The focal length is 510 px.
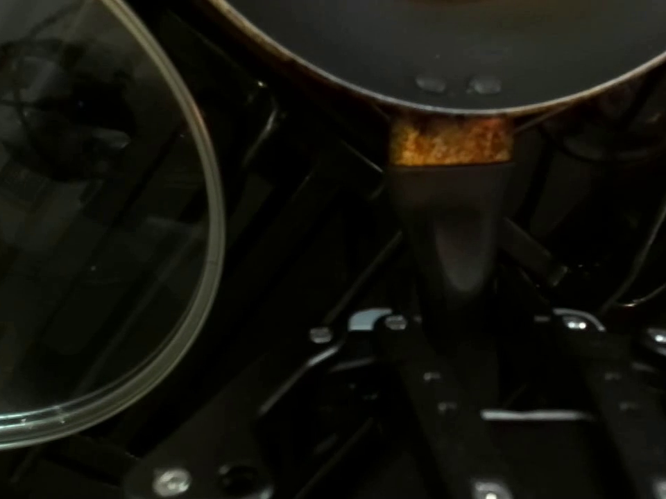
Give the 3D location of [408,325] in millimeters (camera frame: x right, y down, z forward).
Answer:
(19, 19, 126)

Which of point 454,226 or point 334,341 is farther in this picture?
point 454,226

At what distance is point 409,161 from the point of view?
0.472 ft

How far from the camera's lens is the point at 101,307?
0.207 meters

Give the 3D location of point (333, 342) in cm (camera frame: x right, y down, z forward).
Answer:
(0.0, 2.1, 11.8)

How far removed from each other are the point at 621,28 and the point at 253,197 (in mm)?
147

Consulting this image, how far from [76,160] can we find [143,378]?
3.38 inches

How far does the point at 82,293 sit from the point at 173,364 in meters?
0.047

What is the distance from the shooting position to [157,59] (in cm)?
15.6

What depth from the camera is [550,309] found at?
0.134 m

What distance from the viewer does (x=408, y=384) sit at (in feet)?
0.311

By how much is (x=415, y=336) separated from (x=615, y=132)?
0.610 feet

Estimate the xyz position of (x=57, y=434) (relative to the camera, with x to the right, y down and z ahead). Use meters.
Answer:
(-0.109, 0.073, 0.208)

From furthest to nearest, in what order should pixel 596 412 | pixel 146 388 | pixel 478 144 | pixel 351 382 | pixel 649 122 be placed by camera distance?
pixel 649 122
pixel 146 388
pixel 478 144
pixel 351 382
pixel 596 412

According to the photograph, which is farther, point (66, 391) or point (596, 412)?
point (66, 391)

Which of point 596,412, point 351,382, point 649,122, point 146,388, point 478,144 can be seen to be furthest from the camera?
point 649,122

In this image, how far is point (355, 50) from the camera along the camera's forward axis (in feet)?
0.453

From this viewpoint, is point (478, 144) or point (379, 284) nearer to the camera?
point (478, 144)

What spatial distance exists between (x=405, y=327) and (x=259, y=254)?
0.121 meters

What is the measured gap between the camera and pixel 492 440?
7.8cm

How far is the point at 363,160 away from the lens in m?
0.217

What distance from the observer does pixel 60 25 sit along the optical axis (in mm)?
163

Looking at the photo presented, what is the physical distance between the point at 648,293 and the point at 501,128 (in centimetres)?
18.8
